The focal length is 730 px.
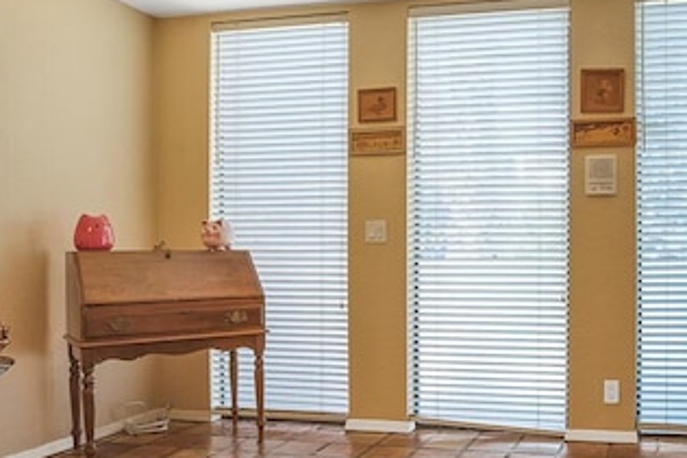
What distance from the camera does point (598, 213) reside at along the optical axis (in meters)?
3.82

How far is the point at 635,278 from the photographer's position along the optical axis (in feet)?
12.3

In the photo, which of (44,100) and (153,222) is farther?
(153,222)

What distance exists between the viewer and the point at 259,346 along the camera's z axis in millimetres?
4088

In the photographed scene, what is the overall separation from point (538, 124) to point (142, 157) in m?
2.44

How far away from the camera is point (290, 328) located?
4.59m

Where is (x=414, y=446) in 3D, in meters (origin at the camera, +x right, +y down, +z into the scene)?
(0.39, 1.17, 3.94)

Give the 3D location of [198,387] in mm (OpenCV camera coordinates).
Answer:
(-863, 983, 4764)

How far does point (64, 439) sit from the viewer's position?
4.18m

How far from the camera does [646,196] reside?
3.78m

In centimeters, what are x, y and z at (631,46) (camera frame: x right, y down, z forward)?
(156, -99, 378)

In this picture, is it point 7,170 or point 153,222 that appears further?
point 153,222

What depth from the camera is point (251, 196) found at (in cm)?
469

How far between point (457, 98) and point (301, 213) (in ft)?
3.86

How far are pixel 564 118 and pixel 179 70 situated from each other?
2.42m

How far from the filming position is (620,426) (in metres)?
3.78

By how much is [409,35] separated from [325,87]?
0.60 m

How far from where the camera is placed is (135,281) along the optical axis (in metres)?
3.89

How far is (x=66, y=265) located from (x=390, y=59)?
6.74 feet

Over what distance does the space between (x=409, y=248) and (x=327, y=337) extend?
75cm
